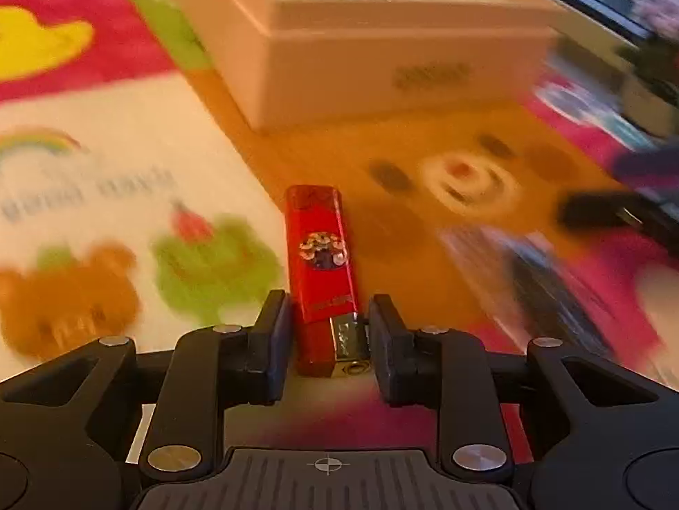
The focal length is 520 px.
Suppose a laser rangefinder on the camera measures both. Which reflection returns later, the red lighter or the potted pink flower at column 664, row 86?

The potted pink flower

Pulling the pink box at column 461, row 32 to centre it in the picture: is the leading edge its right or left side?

Left

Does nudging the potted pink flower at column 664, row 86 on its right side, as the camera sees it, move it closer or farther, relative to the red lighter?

Closer

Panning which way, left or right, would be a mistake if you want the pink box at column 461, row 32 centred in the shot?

Left

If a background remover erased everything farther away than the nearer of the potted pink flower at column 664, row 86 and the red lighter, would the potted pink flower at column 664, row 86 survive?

No

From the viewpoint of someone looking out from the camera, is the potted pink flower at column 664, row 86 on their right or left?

Right

